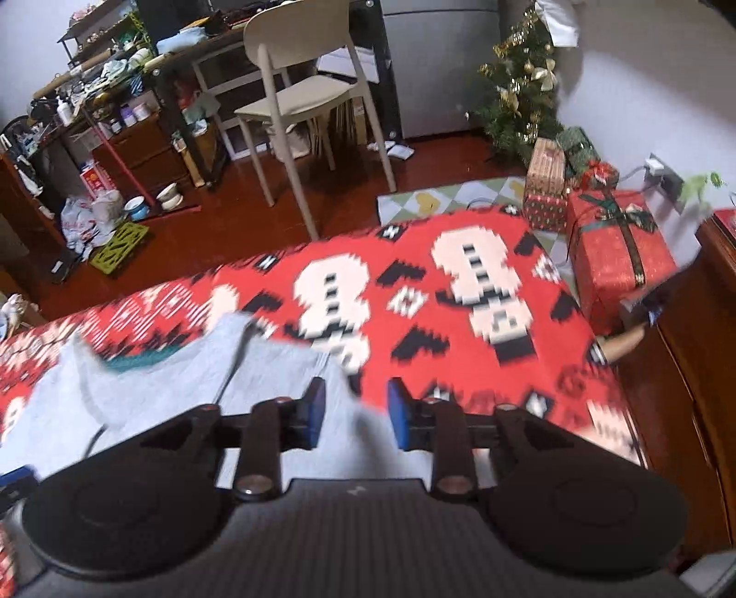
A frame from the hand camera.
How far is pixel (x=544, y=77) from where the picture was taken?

I'd estimate 87 cm.

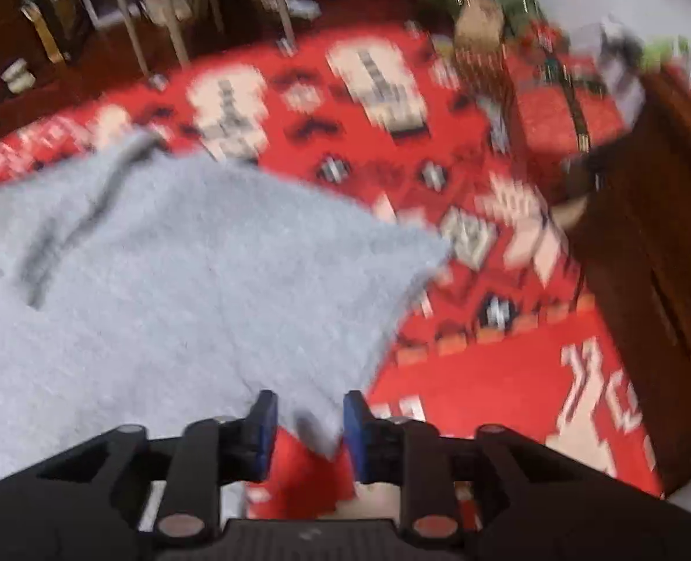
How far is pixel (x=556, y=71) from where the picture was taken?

I'd estimate 77 cm.

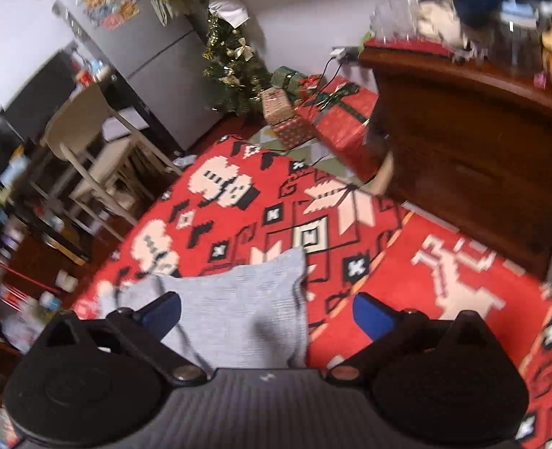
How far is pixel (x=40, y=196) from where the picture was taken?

I'd estimate 129 cm.

